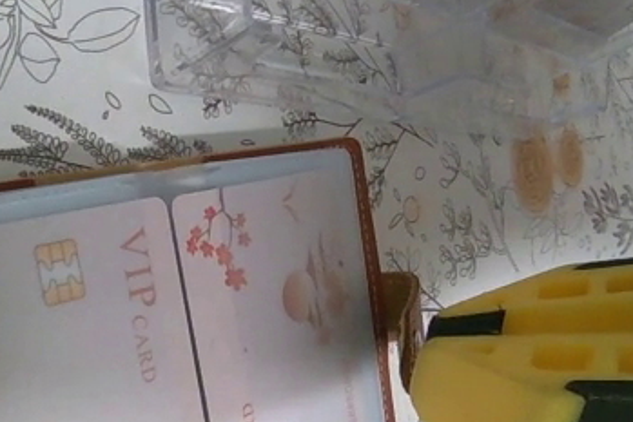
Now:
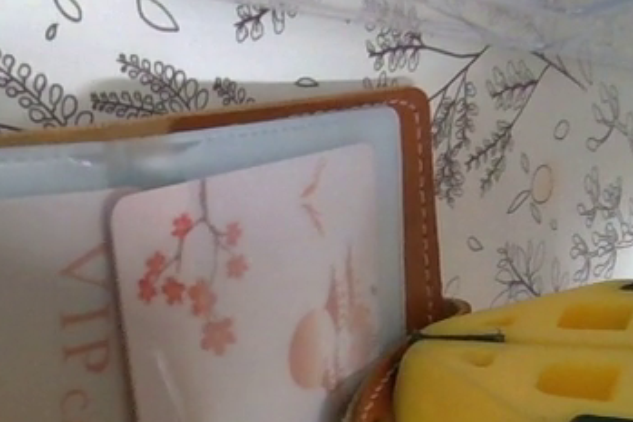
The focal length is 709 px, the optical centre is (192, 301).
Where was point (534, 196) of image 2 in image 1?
[406, 217]
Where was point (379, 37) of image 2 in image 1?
[289, 114]
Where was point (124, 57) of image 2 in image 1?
[143, 128]
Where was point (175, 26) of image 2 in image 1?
[170, 110]
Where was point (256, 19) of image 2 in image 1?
[215, 105]
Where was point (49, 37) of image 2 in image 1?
[104, 117]
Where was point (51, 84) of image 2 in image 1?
[107, 143]
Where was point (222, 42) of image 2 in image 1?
[196, 119]
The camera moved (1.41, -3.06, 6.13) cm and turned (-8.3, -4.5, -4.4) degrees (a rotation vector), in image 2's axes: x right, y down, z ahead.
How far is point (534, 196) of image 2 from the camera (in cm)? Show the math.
Same point in image 1: (406, 217)
Lens distortion: small
With the camera's turn undone = (406, 217) rotated by (8.3, 4.5, 4.4) degrees = (485, 126)
Shift in y = 126 − 196 = -70 px
Pixels from centre = 126 − 301 = -175 px
Depth = (focal length × move down − pixels from centre × move ahead) / shift = (709 × (-3.06) − (-175) × 6.13) / (-70) = (-2169.54 − (-1072.75)) / (-70) = -1096.79 / (-70) = 15.7 cm
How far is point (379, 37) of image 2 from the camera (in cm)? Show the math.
Same point in image 1: (289, 114)
Lens distortion: small
With the camera's turn undone = (289, 114) rotated by (8.3, 4.5, 4.4) degrees = (372, 6)
Shift in y = 6 − 37 = -31 px
Pixels from centre = 6 − 301 = -295 px
Depth = (focal length × move down − pixels from centre × move ahead) / shift = (709 × (-3.06) − (-295) × 6.13) / (-31) = (-2169.54 − (-1808.35)) / (-31) = -361.19 / (-31) = 11.7 cm
